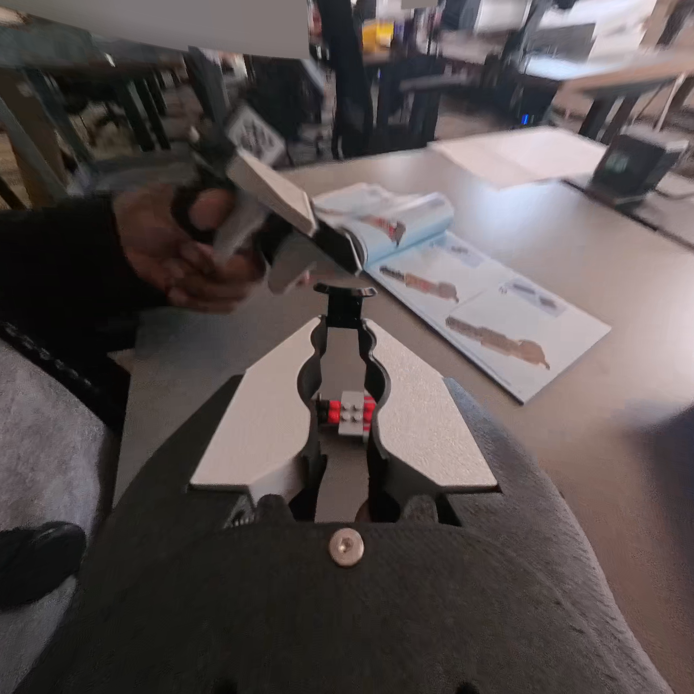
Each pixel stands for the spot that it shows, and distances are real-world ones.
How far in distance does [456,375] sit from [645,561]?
0.139 meters

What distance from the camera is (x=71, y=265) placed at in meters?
0.225

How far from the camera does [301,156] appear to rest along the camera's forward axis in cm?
269.6

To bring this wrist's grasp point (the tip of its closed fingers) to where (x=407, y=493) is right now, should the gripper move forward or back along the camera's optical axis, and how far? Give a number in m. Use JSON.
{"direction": "back", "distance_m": 0.083}

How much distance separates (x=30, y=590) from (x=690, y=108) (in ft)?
13.238

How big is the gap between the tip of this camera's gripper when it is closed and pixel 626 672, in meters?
0.134

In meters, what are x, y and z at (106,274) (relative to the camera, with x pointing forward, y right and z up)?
(0.232, -0.192, 0.058)

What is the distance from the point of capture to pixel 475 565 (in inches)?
1.92

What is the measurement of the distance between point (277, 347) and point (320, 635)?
0.268ft

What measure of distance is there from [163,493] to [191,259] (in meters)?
0.182

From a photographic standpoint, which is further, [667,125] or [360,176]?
[667,125]

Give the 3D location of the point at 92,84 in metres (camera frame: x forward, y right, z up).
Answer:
(1.857, -1.624, 1.675)

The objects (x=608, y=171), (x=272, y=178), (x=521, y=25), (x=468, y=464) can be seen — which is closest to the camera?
(x=468, y=464)

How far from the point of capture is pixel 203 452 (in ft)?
0.229

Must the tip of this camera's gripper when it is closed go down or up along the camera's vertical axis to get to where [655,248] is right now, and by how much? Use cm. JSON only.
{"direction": "up", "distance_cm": 9.8}

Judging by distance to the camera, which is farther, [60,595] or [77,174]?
[77,174]

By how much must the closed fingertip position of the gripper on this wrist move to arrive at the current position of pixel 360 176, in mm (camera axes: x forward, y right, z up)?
(311, 22, 256)

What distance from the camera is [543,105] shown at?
102.3cm

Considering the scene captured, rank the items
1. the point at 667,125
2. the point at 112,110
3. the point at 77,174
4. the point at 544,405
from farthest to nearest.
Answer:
1. the point at 112,110
2. the point at 667,125
3. the point at 77,174
4. the point at 544,405

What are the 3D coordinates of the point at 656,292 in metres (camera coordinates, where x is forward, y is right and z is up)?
(0.286, 0.304, 0.054)

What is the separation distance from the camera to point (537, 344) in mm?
246

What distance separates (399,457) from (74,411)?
23.4 centimetres

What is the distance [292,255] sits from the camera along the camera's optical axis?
19.7cm

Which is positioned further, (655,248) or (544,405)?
(655,248)

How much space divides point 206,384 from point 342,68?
1.388 m

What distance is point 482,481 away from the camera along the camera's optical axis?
6.6cm

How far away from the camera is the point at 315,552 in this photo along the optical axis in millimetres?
50
